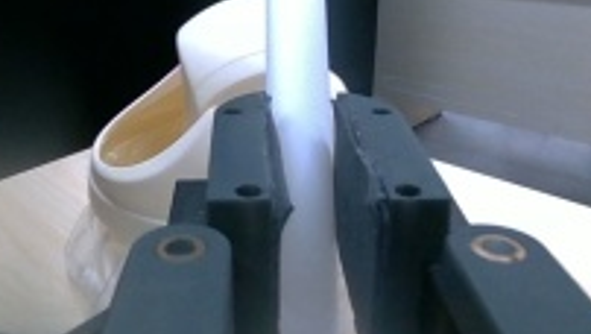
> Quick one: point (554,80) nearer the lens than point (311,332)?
nope
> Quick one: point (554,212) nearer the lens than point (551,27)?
yep
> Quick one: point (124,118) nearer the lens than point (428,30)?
yep
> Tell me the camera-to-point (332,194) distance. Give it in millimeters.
about 120 mm
